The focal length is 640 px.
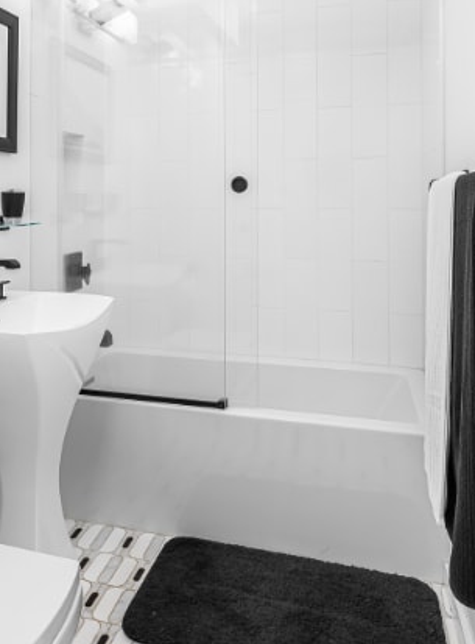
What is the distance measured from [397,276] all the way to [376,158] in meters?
0.53

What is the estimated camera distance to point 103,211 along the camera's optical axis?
8.04 ft

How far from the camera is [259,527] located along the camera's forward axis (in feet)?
7.50

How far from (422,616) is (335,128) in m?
1.89

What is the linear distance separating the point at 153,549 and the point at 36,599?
1.05 metres

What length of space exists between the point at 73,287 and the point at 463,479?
1753 millimetres

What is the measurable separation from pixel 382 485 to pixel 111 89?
172 cm

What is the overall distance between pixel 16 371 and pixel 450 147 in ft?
5.06

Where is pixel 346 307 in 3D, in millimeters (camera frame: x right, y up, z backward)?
(478, 73, -2923)

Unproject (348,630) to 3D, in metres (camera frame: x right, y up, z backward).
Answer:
(0.30, -0.85, -1.94)

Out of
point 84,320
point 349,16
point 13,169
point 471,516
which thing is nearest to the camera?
point 471,516

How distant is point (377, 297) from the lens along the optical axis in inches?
114

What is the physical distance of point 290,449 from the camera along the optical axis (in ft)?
7.27

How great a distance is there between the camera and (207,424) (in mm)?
2287

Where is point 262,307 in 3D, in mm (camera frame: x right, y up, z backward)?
(109, 74, -3005)

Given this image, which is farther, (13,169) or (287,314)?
(287,314)

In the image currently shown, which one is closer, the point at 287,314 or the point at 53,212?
the point at 53,212

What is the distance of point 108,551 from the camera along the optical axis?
227 cm

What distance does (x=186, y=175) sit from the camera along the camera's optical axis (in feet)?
7.81

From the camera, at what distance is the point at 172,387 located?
7.84 feet

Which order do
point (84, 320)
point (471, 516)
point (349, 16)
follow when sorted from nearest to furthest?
point (471, 516)
point (84, 320)
point (349, 16)

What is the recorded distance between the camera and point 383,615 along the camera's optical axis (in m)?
2.00

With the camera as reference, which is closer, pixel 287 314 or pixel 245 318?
pixel 245 318
